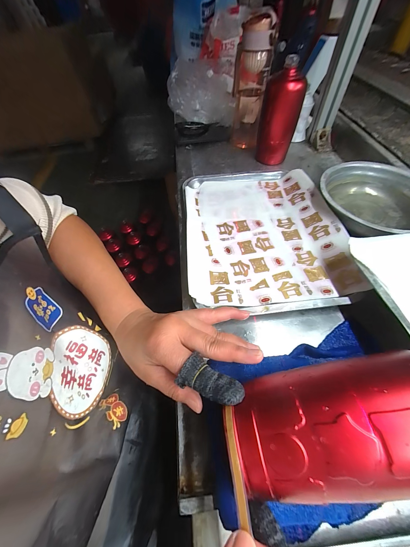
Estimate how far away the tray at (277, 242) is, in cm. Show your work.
Edges: (187, 283), (369, 283)
Physical span ≈ 33.5 cm
Apparent span = 369 - 187 = 182 px
Focal length ≈ 210 px
Depth = focal length × physical span / apparent span = 210 × 33.5 / 182 = 38.7 cm
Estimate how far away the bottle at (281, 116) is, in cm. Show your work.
Edges: (294, 54), (267, 165)
Physical span ≈ 26.0 cm
Apparent span = √((294 - 267)² + (165 - 54)²) = 114 px
Depth = focal length × physical span / apparent span = 210 × 26.0 / 114 = 47.9 cm
